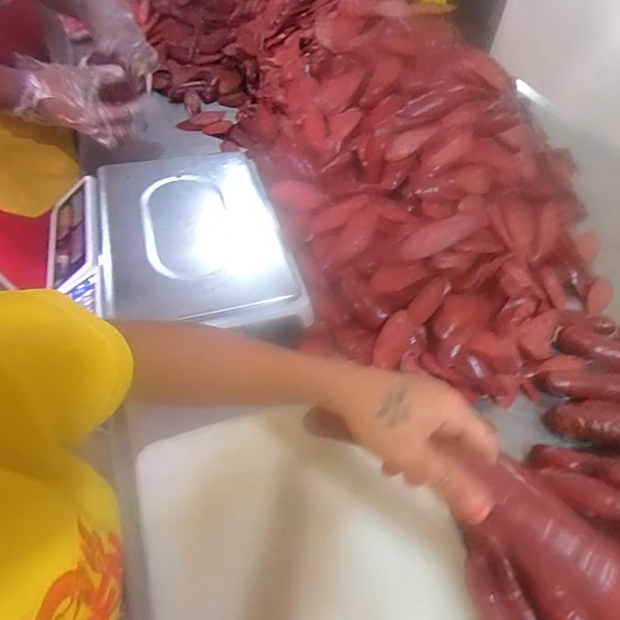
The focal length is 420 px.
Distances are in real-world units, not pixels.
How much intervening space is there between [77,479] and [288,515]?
0.235 metres

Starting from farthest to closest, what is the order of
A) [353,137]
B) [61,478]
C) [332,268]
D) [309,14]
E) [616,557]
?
[309,14] → [353,137] → [332,268] → [616,557] → [61,478]

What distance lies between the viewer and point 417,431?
26.5cm

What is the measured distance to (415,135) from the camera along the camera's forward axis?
59.3 centimetres

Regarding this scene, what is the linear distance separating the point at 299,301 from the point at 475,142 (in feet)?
1.164

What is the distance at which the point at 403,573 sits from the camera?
40.3cm

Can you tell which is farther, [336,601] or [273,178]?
[273,178]

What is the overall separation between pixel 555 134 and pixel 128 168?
3.433 feet

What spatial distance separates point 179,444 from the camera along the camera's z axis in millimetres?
460

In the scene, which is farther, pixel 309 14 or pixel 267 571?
pixel 309 14

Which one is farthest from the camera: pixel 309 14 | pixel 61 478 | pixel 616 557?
pixel 309 14

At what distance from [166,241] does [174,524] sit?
0.343m

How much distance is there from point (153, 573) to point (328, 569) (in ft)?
0.560

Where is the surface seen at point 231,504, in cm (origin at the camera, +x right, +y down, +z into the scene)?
(-8.2, 20.4, 43.9)

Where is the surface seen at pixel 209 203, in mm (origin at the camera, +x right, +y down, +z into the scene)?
(-148, -157, 617)

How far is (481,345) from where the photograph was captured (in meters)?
0.526

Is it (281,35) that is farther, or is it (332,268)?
(281,35)

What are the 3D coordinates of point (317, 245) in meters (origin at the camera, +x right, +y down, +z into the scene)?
(0.010, -0.089, 0.576)

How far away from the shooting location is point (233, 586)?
409 mm

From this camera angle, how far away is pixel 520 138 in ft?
2.182

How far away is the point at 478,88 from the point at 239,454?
608 millimetres

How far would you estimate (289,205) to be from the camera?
0.622 metres

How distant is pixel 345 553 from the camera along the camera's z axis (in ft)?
1.371
